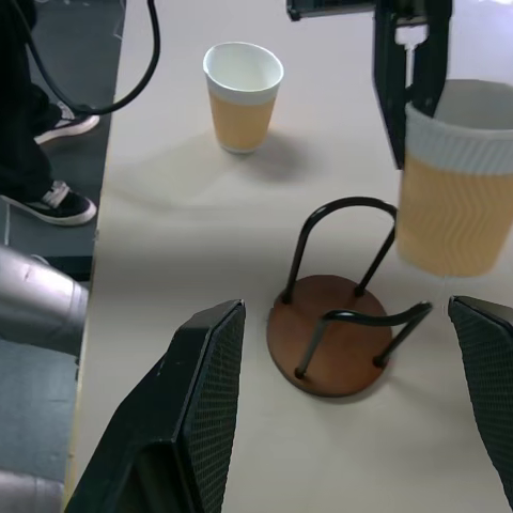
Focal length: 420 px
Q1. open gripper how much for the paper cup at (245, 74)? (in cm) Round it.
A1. 6 cm or so.

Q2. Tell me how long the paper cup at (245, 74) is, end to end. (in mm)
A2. About 106 mm, I think.

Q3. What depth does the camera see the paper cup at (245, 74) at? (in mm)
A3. Its depth is about 429 mm.

